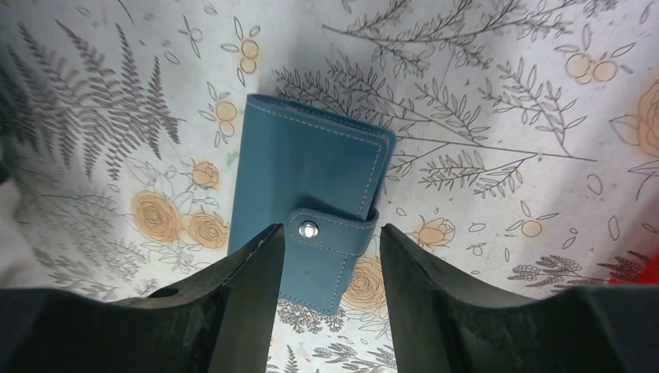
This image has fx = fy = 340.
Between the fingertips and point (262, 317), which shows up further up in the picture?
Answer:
In the picture, the fingertips appear further up.
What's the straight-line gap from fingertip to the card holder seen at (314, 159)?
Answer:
About 34 millimeters straight-line.
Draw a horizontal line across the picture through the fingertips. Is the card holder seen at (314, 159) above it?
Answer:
Yes.
